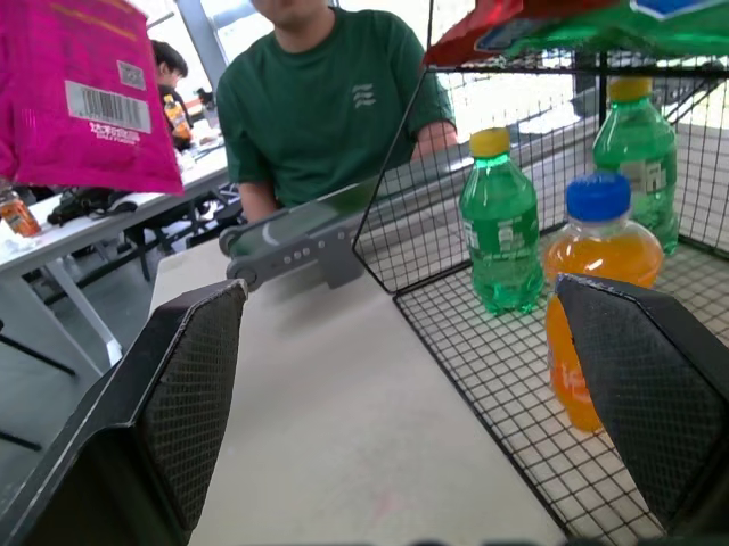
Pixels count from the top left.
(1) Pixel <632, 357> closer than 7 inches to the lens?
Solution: yes
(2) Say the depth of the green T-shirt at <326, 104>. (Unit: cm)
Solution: The camera is 83.5 centimetres from the green T-shirt at <326, 104>.
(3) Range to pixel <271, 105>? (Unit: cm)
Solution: Roughly 84.8 centimetres from the viewpoint.
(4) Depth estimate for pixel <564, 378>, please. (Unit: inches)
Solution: 10.2 inches, roughly.
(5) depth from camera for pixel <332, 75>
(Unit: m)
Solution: 0.824 metres or so.
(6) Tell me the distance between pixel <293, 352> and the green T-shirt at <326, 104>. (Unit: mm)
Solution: ~561 millimetres
